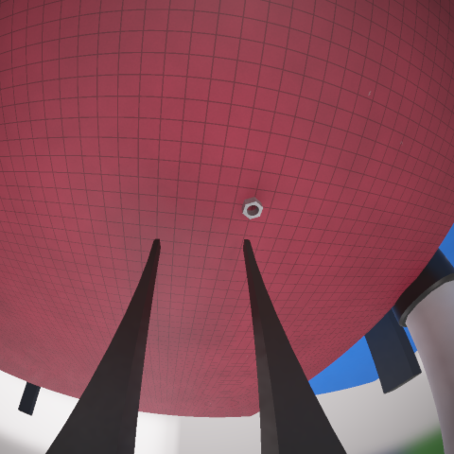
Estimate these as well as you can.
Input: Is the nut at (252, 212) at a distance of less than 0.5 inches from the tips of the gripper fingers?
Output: No
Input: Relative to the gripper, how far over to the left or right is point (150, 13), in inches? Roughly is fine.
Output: 1 inch left
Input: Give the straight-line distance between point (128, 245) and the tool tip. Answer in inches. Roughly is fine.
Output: 2 inches
